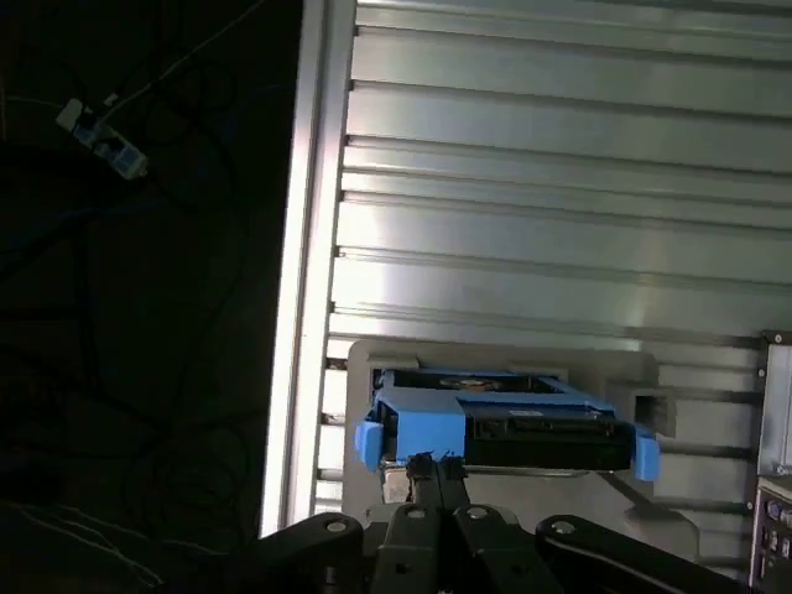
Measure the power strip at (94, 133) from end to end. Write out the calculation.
Actual span ≈ 23.7 cm
Edge pixels: (64, 108), (144, 175)
Span in pixels = √((144 - 64)² + (175 - 108)²) = 104 px
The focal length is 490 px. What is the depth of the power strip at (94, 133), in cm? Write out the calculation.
Distance = focal length × actual span / span in pixels = 490 × 23.7 / 104 = 111.7 cm
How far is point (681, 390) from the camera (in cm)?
34.6
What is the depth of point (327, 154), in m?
0.345
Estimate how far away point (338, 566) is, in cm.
10.2
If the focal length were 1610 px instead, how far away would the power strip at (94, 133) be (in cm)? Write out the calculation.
Distance = focal length × actual span / span in pixels = 1610 × 23.7 / 104 = 366.9 cm
